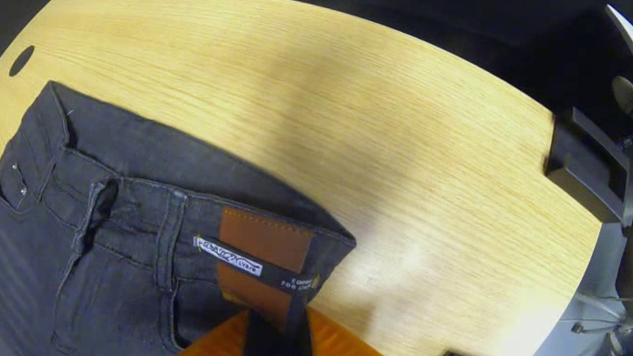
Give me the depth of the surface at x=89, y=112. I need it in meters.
0.169 meters
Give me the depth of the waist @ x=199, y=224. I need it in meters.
0.133 meters
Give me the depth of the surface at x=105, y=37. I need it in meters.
0.196 meters
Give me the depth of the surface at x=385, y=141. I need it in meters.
0.162 meters
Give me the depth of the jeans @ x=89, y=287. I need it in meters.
0.126 meters
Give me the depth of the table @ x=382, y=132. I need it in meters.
0.163 meters
